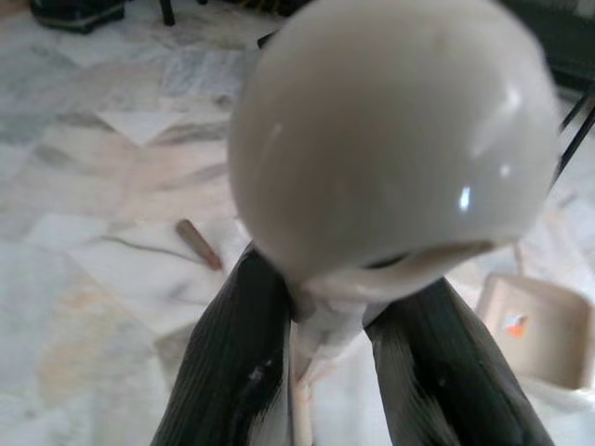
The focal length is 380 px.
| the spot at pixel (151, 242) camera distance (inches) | 37.6 |
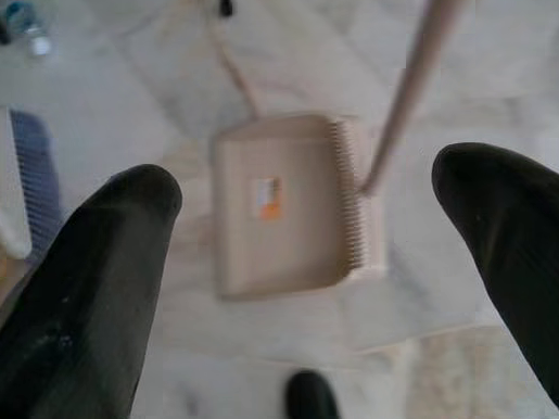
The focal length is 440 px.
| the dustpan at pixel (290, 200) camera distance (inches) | 26.9 |
